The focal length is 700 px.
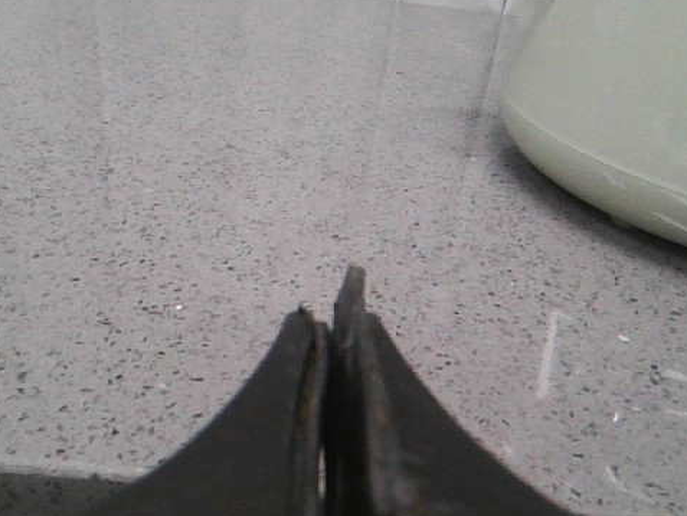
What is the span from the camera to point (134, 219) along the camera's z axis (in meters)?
0.287

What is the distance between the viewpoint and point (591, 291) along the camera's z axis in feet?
0.933

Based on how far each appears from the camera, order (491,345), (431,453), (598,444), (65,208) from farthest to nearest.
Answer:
(65,208)
(491,345)
(598,444)
(431,453)

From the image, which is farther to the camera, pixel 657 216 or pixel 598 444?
pixel 657 216

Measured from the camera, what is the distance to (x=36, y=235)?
10.61 inches

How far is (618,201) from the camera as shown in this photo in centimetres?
31.1

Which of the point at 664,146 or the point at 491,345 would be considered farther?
the point at 664,146

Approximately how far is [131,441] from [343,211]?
0.504 feet

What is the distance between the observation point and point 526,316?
26.3 cm

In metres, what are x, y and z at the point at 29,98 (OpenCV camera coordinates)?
(-0.172, -0.087, 0.383)

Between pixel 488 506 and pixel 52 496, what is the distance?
149mm

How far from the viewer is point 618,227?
337mm

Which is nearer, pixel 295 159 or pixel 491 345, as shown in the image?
pixel 491 345

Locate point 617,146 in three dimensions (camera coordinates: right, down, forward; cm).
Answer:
(11.6, -4.8, 30.0)

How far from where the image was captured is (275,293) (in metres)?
0.256

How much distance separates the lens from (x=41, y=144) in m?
0.336

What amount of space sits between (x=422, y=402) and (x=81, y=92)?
0.366m

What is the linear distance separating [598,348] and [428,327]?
2.36 inches

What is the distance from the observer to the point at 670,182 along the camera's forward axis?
289mm

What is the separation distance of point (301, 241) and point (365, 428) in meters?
0.205

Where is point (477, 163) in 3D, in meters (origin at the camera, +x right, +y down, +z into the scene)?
(0.073, -0.051, 0.383)

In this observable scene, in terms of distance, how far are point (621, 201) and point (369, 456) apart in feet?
0.863

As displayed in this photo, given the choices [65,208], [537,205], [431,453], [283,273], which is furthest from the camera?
[537,205]
